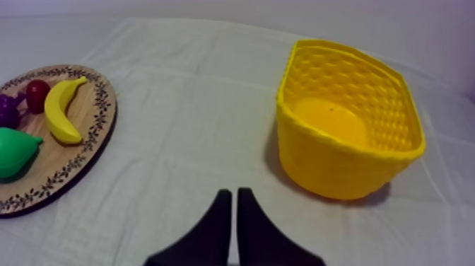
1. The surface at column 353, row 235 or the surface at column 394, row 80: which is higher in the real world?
The one that's higher is the surface at column 394, row 80.
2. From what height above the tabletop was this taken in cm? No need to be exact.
The camera is 27 centimeters above the tabletop.
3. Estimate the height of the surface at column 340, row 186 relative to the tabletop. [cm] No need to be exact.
Relative to the tabletop, the height of the surface at column 340, row 186 is 4 centimeters.
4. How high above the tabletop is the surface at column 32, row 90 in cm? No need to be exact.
Relative to the tabletop, the height of the surface at column 32, row 90 is 4 centimeters.
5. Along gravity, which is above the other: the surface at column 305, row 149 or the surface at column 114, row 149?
The one that's higher is the surface at column 305, row 149.
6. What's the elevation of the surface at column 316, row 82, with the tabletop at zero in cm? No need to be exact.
Measured up from the tabletop, the surface at column 316, row 82 is at 3 centimeters.
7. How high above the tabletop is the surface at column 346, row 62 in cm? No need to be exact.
The surface at column 346, row 62 is 8 centimeters above the tabletop.
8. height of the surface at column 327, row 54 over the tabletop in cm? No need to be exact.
The surface at column 327, row 54 is 9 centimeters above the tabletop.
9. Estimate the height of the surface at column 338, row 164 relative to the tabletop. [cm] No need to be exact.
The surface at column 338, row 164 is 8 centimeters above the tabletop.
